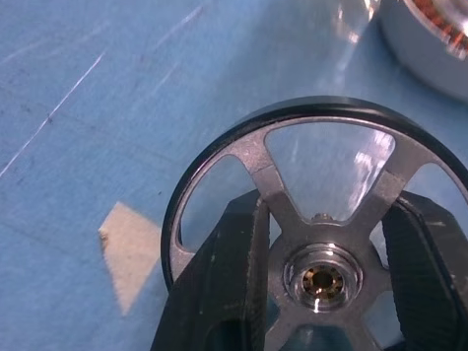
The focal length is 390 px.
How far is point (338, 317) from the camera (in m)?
0.093
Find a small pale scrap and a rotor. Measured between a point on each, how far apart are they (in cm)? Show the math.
Small pale scrap: at (128, 243), depth: about 13.1 cm
Rotor: at (288, 211), depth: about 9.0 cm
Difference in the image plane: about 5.6 cm
Depth difference = 13.1 - 9.0 = 4.1 cm
Total distance = sqrt(difference in the image plane^2 + depth difference^2) = sqrt(5.6^2 + 4.1^2) = 6.9 cm
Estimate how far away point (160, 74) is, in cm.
15.9
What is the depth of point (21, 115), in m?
0.149
